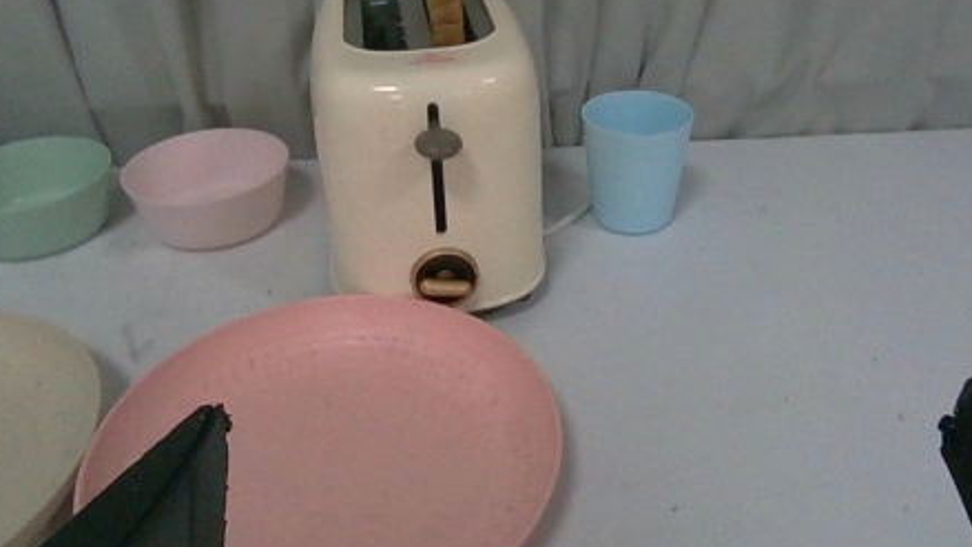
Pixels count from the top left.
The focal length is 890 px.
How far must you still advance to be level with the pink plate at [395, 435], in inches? Something like 10.5 inches.
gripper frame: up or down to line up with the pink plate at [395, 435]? Shift down.
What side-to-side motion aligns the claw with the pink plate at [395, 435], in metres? Roughly 0.054 metres to the left.
